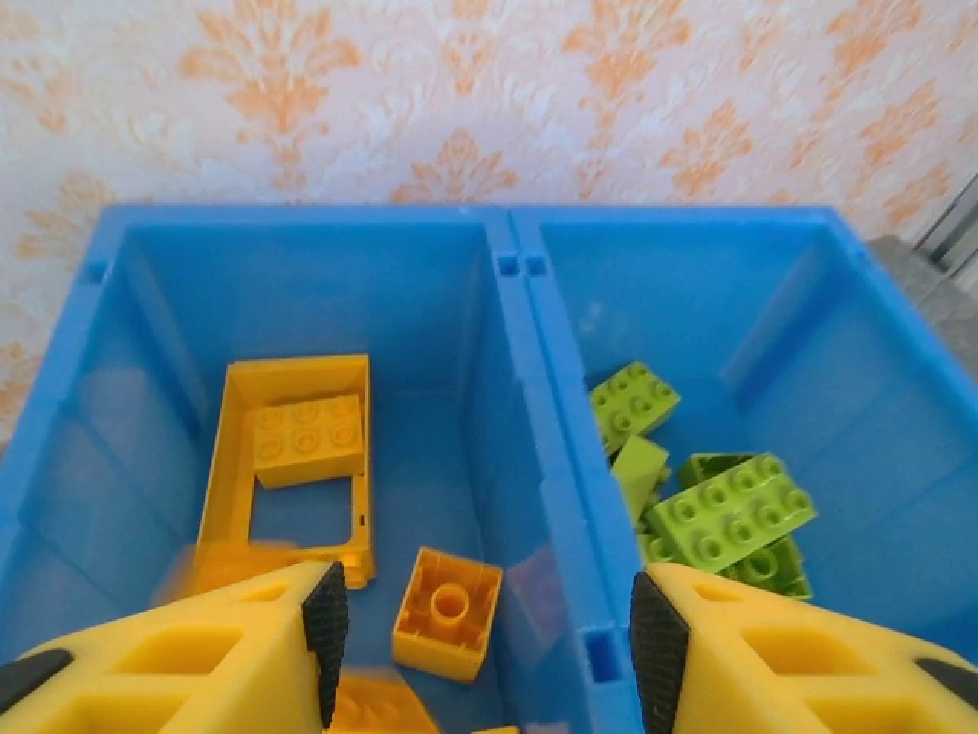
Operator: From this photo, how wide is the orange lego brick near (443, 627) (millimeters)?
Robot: roughly 32 mm
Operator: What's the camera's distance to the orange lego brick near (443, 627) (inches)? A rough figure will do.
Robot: The camera is 8 in from the orange lego brick near (443, 627).
